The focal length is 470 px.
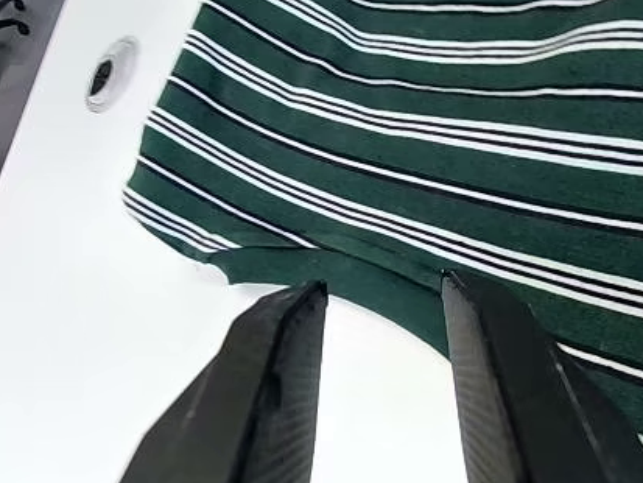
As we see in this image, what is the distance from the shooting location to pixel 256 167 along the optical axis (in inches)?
9.44

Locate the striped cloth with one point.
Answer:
(536, 102)

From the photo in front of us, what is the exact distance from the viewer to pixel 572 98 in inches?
6.38

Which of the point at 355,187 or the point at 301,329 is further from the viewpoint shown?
the point at 355,187

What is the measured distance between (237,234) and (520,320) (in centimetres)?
17.9

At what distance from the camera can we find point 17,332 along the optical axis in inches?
13.18

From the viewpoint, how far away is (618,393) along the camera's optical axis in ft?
0.413

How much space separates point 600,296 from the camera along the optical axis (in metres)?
0.137

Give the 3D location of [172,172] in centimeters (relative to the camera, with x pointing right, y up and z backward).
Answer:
(-7.9, 3.6, -25.7)

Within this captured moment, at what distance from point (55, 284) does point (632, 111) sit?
0.338 m

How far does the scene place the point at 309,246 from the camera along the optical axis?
210 millimetres

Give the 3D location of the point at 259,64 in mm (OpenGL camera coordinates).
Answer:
(-33, 93, -258)

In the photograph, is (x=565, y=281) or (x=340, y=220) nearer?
(x=565, y=281)

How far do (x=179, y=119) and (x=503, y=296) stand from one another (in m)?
0.226

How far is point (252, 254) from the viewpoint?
0.743ft

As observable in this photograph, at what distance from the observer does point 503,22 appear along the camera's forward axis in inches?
7.61

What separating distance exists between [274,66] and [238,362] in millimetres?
218

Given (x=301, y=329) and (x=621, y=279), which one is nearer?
(x=301, y=329)
